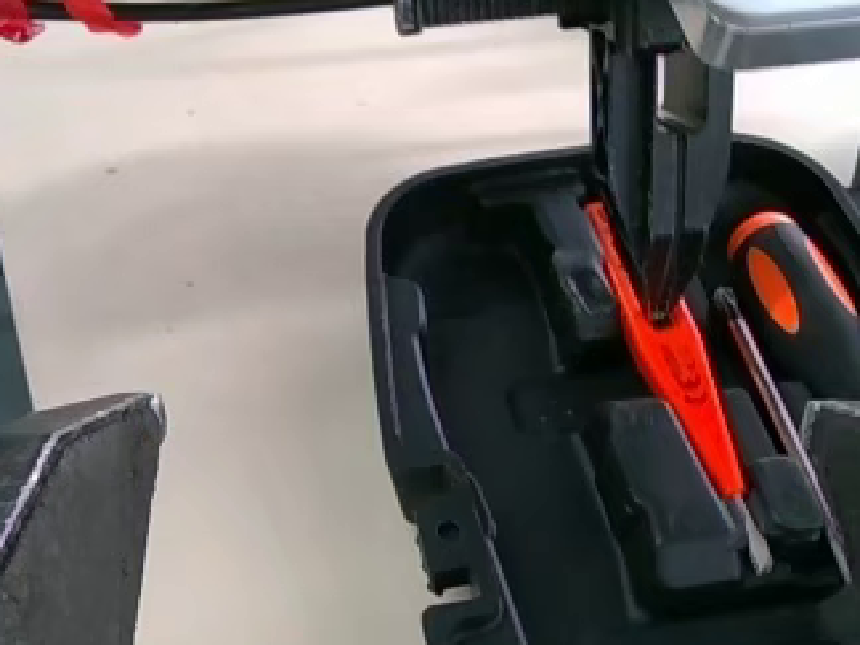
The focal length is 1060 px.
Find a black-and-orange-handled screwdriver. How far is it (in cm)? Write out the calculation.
Position in the image: (792, 295)
Edges: (761, 335), (847, 294)
Size in the image = √((847 − 761)² + (335 − 294)²) = 95 px
Real size ≈ 2.3 cm
Depth = focal length × real size ÷ size in the image = 1060 × 2.3 ÷ 95 = 25.7 cm
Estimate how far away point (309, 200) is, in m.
0.327
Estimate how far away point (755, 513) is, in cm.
23.5
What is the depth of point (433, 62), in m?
0.372
